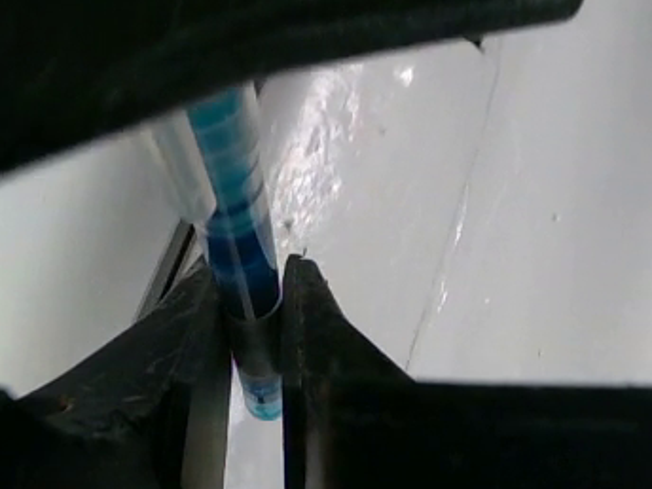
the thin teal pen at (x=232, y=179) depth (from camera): 10.3 centimetres.
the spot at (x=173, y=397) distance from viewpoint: 7.7 centimetres.
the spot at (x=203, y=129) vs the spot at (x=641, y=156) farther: The spot at (x=641, y=156).
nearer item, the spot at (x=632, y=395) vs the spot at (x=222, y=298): The spot at (x=632, y=395).
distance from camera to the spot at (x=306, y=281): 12.3 centimetres.
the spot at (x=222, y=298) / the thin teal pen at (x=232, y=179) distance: 2.3 centimetres.
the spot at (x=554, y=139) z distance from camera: 51.3 centimetres.
